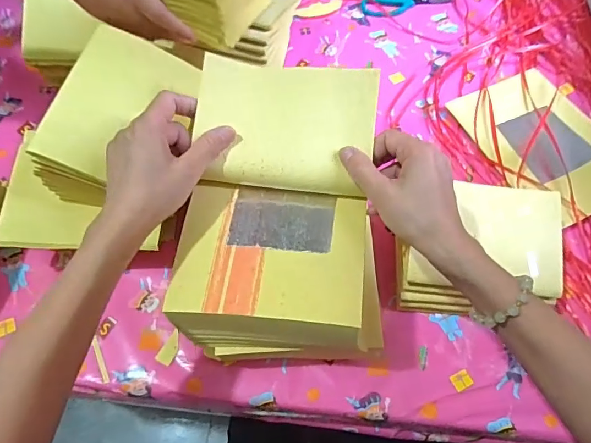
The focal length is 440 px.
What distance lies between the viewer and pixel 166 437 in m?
1.132

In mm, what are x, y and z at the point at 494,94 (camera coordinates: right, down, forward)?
(287, -182, 623)

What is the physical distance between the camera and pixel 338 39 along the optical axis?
27.58 inches

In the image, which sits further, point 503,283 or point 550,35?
point 550,35

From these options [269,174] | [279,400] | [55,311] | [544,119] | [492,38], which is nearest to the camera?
[55,311]

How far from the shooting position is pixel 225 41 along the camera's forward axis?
499 mm

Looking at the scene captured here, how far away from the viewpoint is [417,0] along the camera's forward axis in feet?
2.377

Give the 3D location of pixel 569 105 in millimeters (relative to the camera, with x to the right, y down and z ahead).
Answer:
(386, -163, 605)

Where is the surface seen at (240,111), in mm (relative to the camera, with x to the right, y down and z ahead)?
(-49, -100, 406)

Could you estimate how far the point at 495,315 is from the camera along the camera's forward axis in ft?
1.031

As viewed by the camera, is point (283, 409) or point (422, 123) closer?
point (283, 409)

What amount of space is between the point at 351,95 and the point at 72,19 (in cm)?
42.8

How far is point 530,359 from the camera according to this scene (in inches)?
12.42

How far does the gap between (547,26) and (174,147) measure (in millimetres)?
638

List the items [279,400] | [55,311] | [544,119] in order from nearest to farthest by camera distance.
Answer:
[55,311] → [279,400] → [544,119]

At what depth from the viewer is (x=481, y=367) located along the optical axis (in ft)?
1.508

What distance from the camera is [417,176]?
0.338 meters

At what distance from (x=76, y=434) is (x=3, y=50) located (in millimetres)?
894

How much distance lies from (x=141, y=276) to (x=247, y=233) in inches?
7.70

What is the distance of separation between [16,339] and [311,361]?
0.280 m

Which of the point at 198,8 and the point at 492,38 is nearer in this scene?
the point at 198,8

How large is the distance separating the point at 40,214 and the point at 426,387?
445 mm

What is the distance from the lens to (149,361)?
1.566 ft
